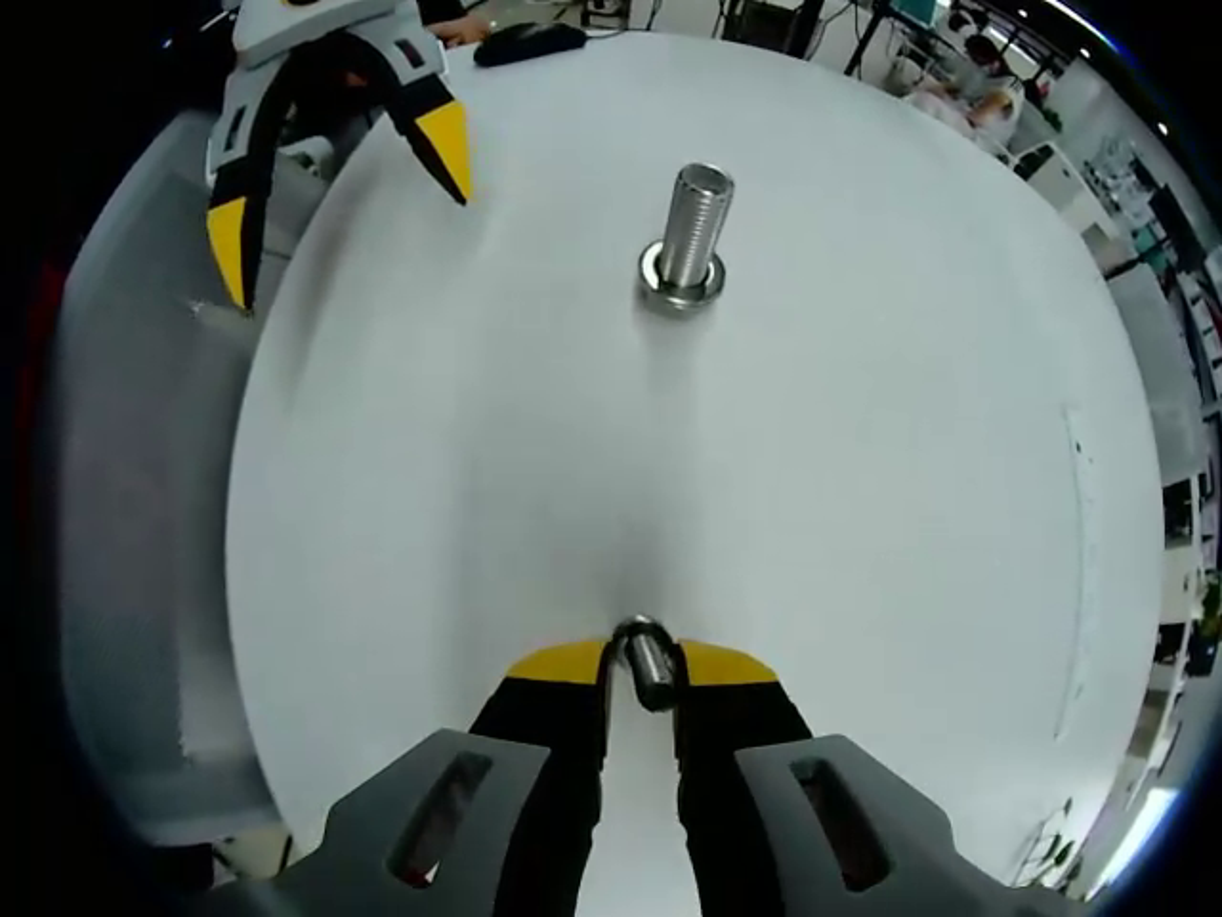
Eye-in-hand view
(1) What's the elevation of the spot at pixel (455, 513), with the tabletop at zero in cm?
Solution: About 0.0 centimeters
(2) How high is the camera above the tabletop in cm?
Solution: About 14.6 centimeters
